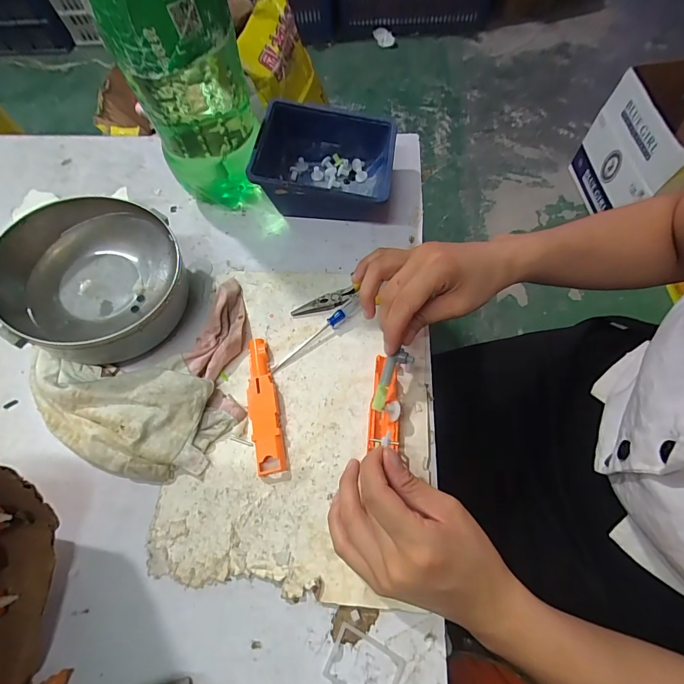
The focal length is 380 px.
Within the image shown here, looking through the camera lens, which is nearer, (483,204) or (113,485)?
(113,485)

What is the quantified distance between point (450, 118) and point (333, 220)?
4.024 ft

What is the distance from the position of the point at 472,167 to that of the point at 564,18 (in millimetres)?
746

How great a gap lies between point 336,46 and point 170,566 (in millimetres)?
1712

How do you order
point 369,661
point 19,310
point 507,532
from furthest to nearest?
1. point 507,532
2. point 19,310
3. point 369,661

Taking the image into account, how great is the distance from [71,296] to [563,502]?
0.491 m

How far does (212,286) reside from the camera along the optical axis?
0.382m

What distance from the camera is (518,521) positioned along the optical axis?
1.195 ft

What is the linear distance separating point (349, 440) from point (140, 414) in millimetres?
170

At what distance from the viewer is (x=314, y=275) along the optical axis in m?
0.383

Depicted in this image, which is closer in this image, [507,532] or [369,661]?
[369,661]

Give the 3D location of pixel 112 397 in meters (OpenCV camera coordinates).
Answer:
(-0.188, 0.046, 0.308)

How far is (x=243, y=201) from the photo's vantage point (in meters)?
0.432

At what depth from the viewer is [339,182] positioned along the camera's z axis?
1.407ft

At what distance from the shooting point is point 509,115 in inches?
52.57

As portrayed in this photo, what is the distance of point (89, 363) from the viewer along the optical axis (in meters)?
0.333

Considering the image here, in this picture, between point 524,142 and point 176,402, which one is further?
point 524,142

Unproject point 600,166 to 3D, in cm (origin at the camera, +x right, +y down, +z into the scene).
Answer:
(74.3, -50.5, 108.4)

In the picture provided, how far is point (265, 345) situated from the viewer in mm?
343

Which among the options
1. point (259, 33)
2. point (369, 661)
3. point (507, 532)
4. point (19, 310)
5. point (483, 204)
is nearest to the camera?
point (369, 661)

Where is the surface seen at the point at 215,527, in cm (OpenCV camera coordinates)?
(-9.6, 14.0, 28.4)

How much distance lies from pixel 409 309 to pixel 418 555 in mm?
158

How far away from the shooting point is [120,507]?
0.294 meters
